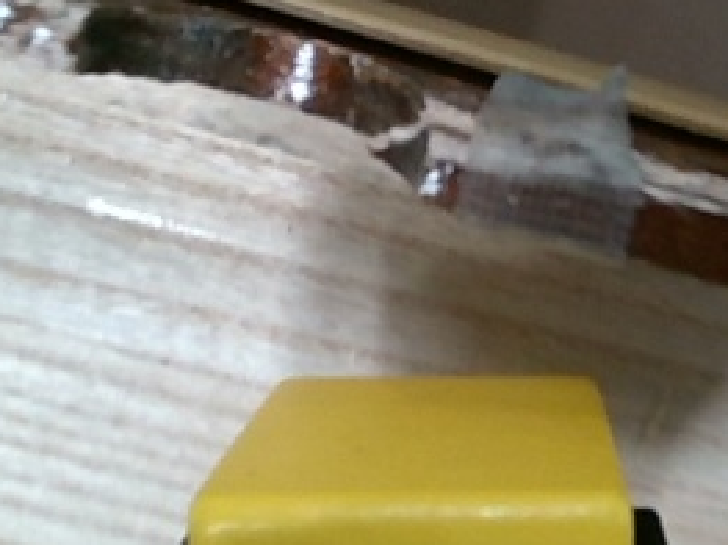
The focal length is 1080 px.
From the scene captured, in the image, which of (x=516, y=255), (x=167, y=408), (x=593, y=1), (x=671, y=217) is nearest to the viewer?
(x=671, y=217)

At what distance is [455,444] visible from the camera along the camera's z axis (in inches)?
5.44

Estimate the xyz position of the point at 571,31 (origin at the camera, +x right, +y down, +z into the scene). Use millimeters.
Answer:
(58, -67, 289)

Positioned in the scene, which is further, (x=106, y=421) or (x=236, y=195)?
(x=106, y=421)

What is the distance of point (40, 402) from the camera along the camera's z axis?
225 millimetres

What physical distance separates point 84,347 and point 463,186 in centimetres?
11.9

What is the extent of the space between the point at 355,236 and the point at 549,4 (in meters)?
0.12

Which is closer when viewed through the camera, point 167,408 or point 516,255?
point 516,255

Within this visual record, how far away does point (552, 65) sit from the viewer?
0.512 ft

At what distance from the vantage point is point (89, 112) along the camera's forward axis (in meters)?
0.20

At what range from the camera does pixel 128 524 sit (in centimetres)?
23.2

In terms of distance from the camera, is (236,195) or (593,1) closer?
(236,195)

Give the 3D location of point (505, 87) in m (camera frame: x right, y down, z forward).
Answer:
(0.018, -0.023, 0.131)

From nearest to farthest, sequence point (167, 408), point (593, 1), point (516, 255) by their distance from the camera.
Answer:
1. point (516, 255)
2. point (167, 408)
3. point (593, 1)

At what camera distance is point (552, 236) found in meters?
0.12

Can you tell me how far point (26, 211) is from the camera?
0.689 feet

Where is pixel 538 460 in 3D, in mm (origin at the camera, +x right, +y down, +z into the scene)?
(21, 23, 131)

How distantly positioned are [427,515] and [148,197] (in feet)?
0.34

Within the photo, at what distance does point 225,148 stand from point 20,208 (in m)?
0.04

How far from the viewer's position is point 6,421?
228 millimetres

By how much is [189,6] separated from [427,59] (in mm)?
31

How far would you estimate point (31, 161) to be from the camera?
206 mm

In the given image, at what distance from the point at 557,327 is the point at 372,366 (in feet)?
0.12
